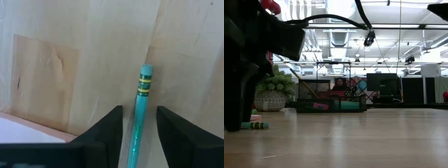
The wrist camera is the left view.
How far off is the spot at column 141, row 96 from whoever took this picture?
roughly 102 millimetres
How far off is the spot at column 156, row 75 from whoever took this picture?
roughly 109 millimetres
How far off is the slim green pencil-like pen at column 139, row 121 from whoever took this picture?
roughly 108 millimetres
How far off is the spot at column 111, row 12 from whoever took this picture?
roughly 103 millimetres
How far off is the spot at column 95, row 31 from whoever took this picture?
roughly 107 millimetres
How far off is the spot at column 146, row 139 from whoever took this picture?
roughly 122 millimetres
